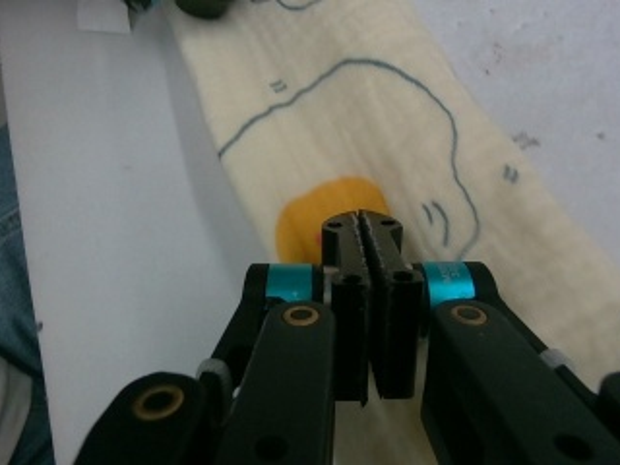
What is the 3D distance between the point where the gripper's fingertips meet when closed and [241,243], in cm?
3.6

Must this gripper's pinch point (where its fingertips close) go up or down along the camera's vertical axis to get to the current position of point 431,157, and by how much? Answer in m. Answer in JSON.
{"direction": "up", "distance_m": 0.028}

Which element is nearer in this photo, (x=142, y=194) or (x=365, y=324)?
(x=365, y=324)

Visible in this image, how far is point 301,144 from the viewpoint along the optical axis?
5.34 inches

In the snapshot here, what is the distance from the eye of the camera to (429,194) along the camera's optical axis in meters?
0.109

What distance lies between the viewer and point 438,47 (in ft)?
0.447

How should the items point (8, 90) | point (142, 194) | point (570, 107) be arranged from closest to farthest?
point (570, 107), point (142, 194), point (8, 90)

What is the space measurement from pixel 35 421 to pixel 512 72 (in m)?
0.312

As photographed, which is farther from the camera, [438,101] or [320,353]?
[438,101]

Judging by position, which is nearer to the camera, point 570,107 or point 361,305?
point 361,305

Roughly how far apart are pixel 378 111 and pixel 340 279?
7.1 cm

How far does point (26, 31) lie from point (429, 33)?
0.577 ft

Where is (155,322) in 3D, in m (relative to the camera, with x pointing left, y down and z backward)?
(0.047, 0.028, -0.129)

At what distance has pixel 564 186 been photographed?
11.4 cm

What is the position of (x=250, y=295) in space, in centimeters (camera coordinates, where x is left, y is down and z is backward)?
(1.2, 1.2, -8.3)

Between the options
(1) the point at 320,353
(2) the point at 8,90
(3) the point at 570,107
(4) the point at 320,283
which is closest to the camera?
(1) the point at 320,353

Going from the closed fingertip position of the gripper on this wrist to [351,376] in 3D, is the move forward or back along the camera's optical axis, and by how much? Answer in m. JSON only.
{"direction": "back", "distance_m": 0.033}

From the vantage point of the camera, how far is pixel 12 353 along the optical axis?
26.6 cm

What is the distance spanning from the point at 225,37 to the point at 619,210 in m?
0.140

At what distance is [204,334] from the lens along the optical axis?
0.124 metres

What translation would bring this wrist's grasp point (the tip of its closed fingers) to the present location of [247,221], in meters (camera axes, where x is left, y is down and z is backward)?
(0.029, -0.010, -0.020)

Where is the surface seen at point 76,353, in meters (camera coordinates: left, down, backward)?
(0.074, 0.038, -0.133)

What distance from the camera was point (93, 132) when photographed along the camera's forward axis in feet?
0.523

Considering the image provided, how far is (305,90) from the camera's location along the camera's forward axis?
0.142m

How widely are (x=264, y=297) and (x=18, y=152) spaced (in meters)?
0.143

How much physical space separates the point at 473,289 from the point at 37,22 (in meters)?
0.216

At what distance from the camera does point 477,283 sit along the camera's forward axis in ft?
0.260
